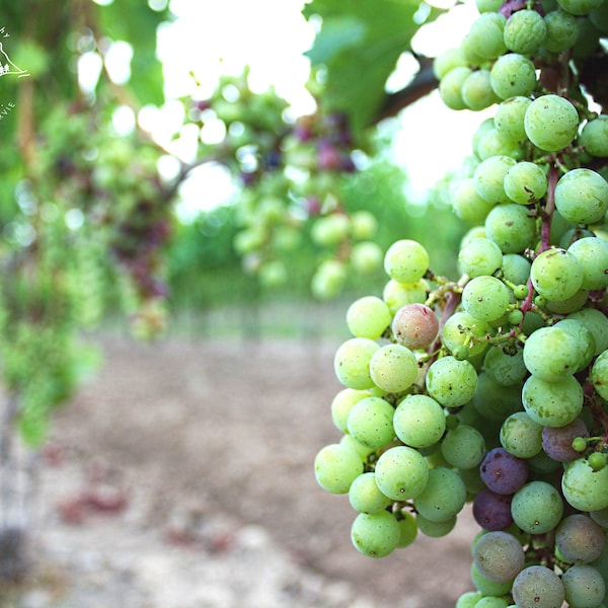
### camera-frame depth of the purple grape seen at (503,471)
247 millimetres

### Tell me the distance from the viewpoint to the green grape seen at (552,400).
231 millimetres

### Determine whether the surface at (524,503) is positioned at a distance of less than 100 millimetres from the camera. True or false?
False

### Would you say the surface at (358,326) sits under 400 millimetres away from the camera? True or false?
True

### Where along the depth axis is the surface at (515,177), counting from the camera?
250 millimetres

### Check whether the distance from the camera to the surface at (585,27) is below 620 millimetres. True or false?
True

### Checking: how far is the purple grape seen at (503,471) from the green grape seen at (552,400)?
26 millimetres

